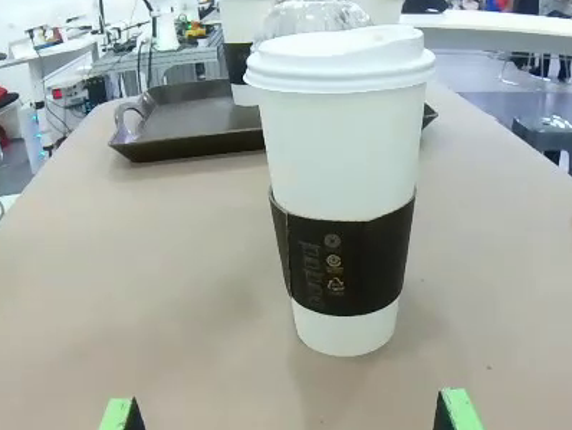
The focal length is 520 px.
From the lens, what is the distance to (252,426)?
0.799 feet

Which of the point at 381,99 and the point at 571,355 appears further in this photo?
the point at 571,355

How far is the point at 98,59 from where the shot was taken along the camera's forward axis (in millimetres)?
2403

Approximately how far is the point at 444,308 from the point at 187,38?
2343 millimetres

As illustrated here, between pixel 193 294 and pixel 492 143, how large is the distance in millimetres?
402

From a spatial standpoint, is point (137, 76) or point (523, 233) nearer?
point (523, 233)

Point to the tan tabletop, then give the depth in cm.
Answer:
[101, 305], 34.6 cm

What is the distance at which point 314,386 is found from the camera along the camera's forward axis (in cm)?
26.5

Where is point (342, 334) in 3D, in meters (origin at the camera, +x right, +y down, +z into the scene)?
(0.030, 0.064, 0.274)

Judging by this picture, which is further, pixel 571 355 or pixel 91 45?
pixel 91 45

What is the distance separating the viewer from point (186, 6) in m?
2.544

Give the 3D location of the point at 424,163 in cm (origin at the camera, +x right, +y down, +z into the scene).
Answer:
(14.4, -5.5, 52.9)

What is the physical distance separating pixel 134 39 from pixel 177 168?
2.126m

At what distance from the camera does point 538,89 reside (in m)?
4.165

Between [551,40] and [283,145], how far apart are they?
197.8 centimetres

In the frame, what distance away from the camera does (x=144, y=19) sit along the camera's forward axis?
2513 millimetres

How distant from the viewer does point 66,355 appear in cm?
30.0

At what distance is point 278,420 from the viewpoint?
0.805ft
